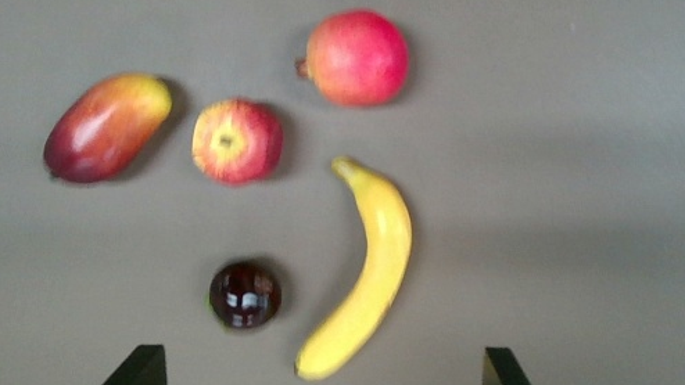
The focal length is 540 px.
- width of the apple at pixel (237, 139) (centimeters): 6.9
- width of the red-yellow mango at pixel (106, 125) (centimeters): 6.2
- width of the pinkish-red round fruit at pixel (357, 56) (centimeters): 7.8
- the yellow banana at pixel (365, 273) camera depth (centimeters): 44.0
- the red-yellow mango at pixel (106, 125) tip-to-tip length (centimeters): 11.9
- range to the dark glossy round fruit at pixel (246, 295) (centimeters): 43.6
